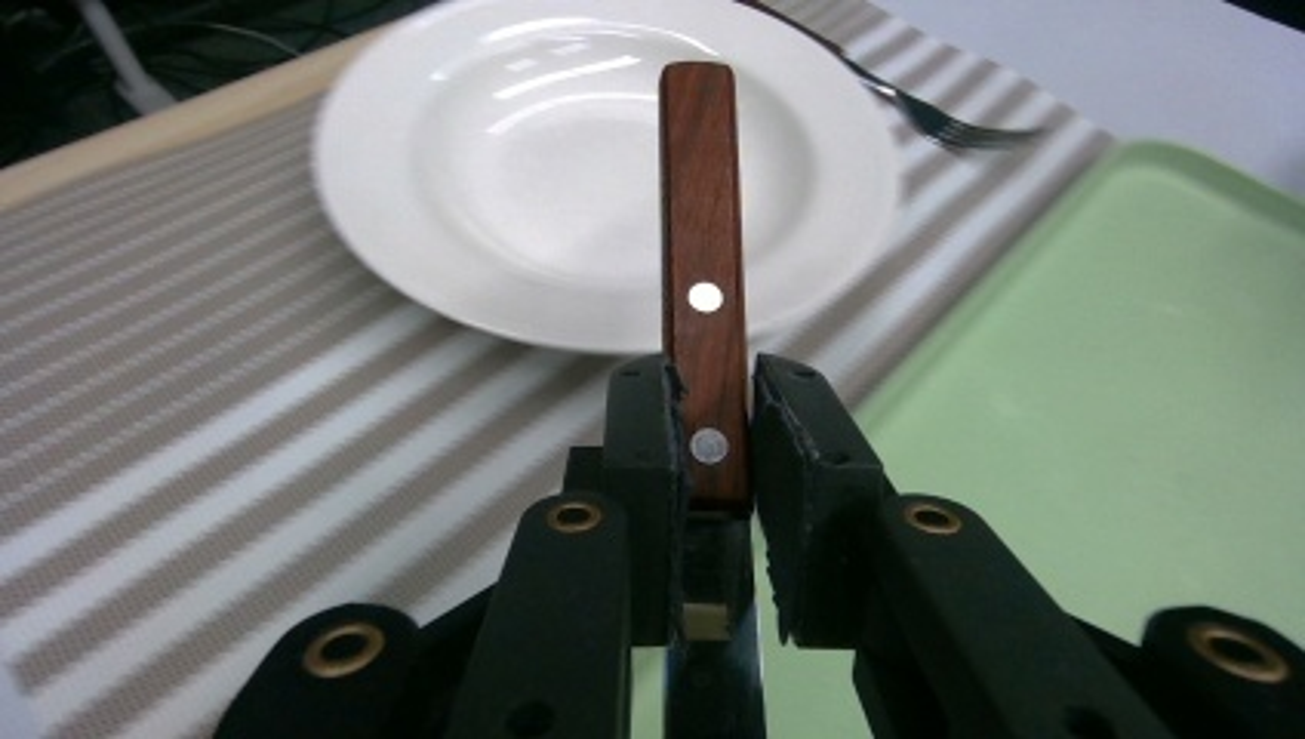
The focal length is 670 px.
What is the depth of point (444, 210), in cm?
24.0
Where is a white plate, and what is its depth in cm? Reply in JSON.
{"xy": [487, 143], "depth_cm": 27.6}
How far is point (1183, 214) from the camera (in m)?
0.30
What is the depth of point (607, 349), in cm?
19.1
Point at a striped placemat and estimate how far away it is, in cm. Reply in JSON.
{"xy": [284, 448], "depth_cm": 20.5}
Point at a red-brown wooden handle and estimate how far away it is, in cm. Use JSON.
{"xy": [703, 337], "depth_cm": 10.1}
